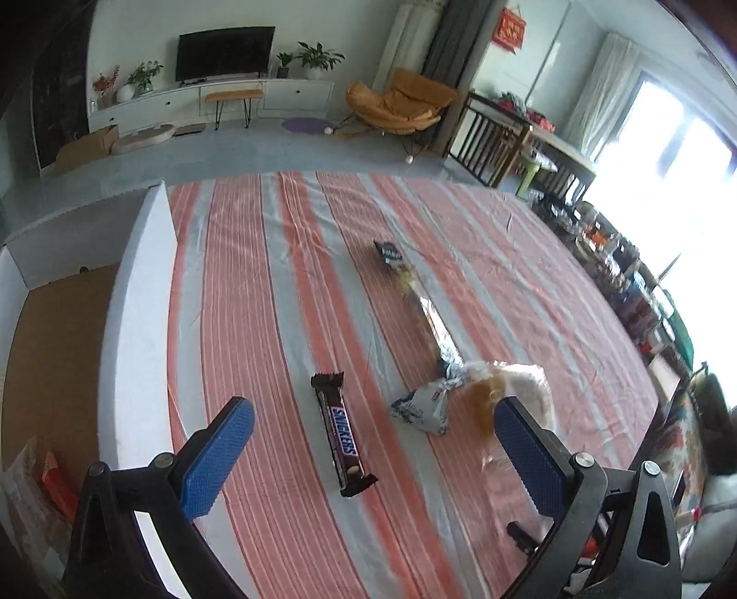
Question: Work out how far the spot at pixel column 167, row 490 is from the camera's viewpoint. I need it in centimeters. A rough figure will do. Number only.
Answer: 5

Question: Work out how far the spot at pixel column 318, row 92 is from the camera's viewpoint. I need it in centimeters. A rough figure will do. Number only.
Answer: 196

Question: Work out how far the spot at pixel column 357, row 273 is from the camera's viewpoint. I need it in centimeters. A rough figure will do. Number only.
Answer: 36

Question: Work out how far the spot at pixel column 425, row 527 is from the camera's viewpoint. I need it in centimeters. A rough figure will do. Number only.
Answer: 20

